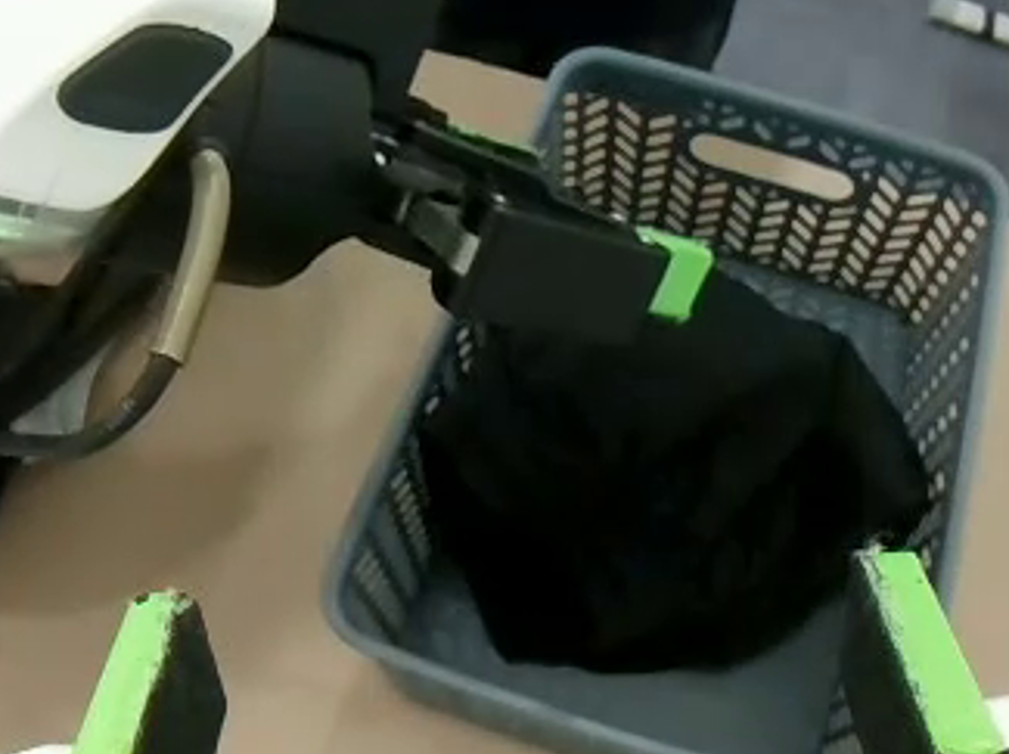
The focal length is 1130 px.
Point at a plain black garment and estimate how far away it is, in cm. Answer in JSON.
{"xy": [653, 504], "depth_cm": 43.6}
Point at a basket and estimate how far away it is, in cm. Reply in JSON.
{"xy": [867, 231], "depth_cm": 56.8}
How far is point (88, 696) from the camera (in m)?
0.480
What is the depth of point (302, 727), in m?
0.483
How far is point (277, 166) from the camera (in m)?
0.242
